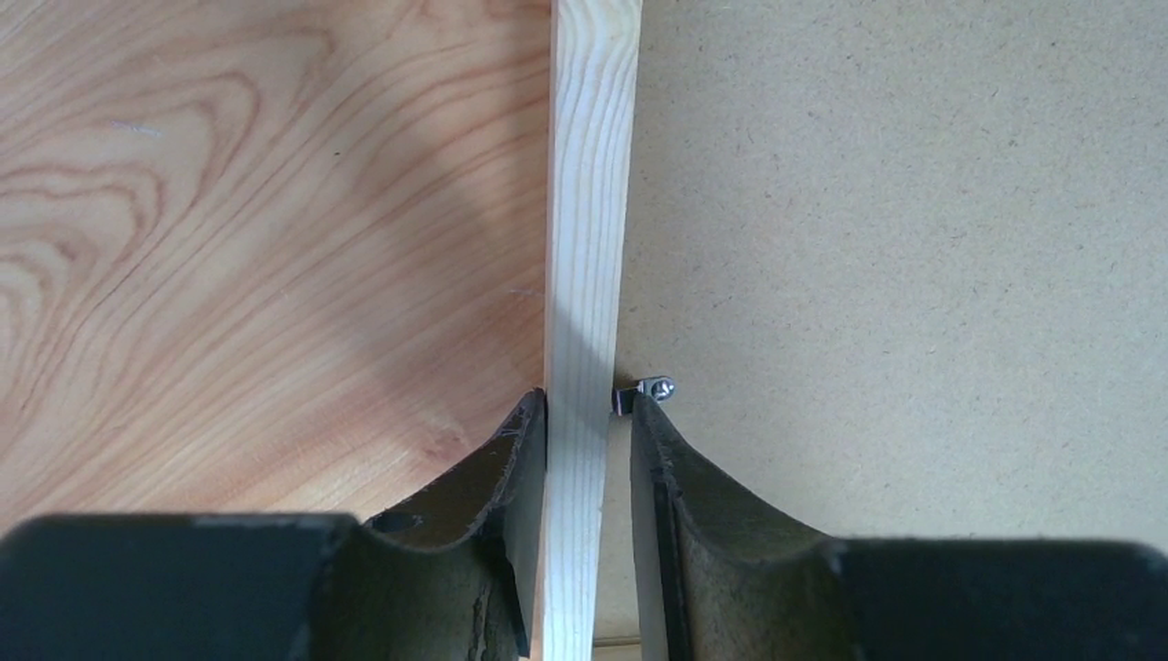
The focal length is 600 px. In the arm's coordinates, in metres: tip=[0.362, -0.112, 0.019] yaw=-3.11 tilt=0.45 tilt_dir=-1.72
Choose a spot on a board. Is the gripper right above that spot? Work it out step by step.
Board: at (273, 157)
Going straight down, the gripper lands at: (589, 405)
Offset right in the picture ≈ -0.066 m
Offset up in the picture ≈ 0.059 m
Picture right, in the arm's axes = (cos(yaw), sin(yaw)) = (cos(-3.11), sin(-3.11)) = (-1.000, -0.032)
Picture up, in the arm's axes = (-sin(yaw), cos(yaw)) = (0.032, -1.000)
Move = offset right · picture right + offset up · picture up = -0.066 · (-1.000, -0.032) + 0.059 · (0.032, -1.000) = (0.068, -0.057) m
Goal = tip + move = (0.362, -0.112) + (0.068, -0.057) = (0.430, -0.169) m
Length of the move = √(0.068² + (-0.057)²) = 0.089 m
Lined up (within 0.02 m)? 0.089 ≥ 0.02, so no
